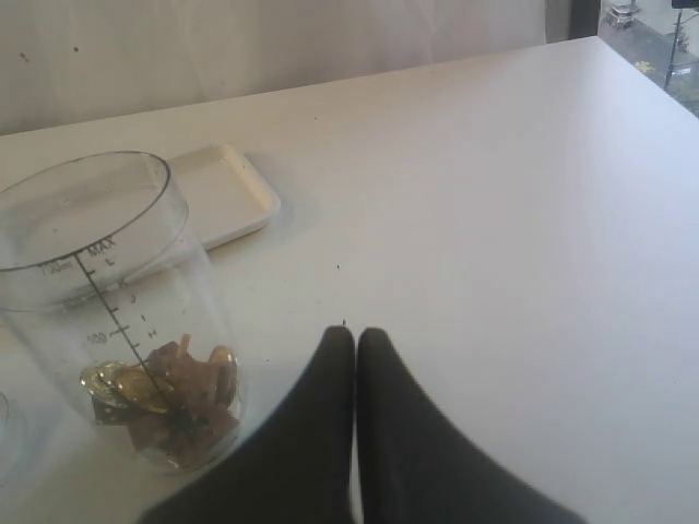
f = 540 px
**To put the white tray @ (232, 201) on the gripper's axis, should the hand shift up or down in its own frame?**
down

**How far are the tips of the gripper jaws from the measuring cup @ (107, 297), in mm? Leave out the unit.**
126

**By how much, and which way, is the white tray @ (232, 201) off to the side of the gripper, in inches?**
4.2 left

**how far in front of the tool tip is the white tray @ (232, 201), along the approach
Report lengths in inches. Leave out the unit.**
15.4

